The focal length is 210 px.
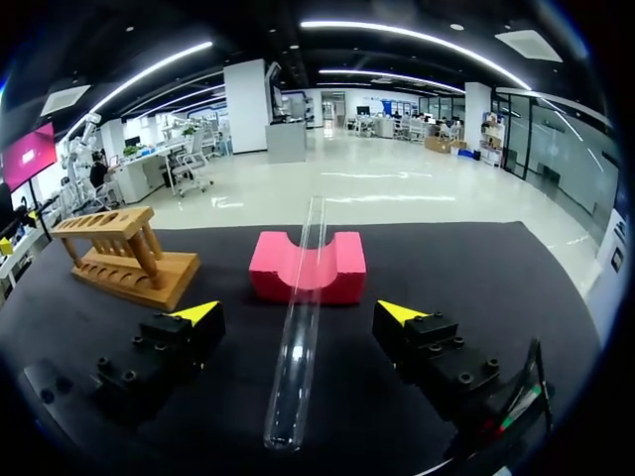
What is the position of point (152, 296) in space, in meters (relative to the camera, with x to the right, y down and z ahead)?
(-0.136, 0.058, 0.144)

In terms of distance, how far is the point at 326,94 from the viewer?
16.042 ft

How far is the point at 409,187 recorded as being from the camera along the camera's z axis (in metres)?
2.500

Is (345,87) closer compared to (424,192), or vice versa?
(424,192)

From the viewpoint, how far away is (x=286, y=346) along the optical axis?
0.406 feet

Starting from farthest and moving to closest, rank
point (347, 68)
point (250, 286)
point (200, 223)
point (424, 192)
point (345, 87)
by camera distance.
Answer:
point (345, 87) > point (347, 68) > point (424, 192) > point (200, 223) > point (250, 286)

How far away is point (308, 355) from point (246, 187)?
2.761 m

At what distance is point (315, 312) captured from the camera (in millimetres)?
145

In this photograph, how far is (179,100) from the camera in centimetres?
443.4

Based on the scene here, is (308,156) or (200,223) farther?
(308,156)

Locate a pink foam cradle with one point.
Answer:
[341, 270]

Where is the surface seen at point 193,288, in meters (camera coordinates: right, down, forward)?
(-0.103, 0.053, 0.170)

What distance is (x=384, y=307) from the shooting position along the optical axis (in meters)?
0.093

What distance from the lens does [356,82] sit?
4.746 meters

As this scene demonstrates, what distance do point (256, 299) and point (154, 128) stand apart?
6966 millimetres

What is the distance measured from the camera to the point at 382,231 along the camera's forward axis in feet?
0.770

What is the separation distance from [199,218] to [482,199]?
368.0 cm

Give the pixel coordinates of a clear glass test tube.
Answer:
(301, 326)

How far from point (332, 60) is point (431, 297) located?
579.5 centimetres
